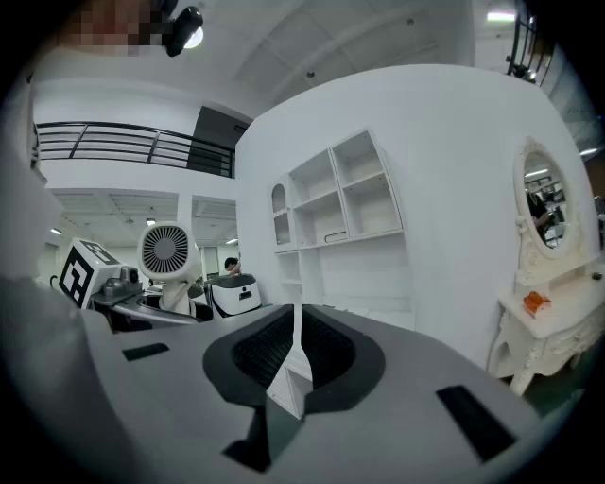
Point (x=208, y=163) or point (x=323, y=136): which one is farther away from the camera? Point (x=208, y=163)
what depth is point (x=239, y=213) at 7.5 feet
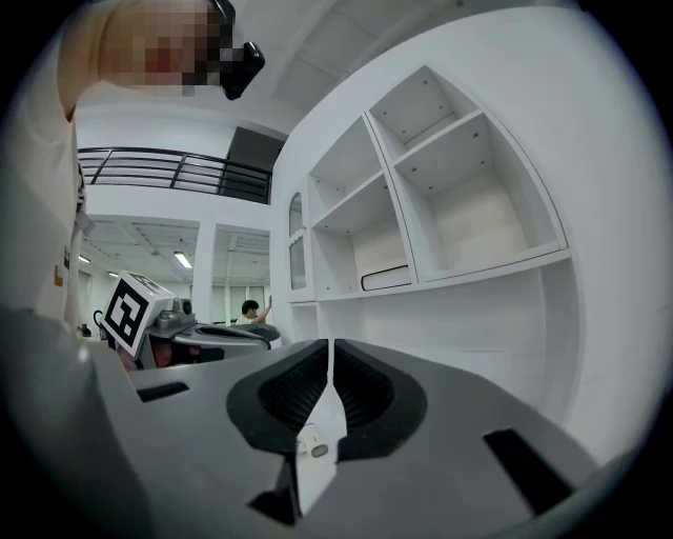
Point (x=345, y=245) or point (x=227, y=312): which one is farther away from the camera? Point (x=227, y=312)
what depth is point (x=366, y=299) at 2.5 feet
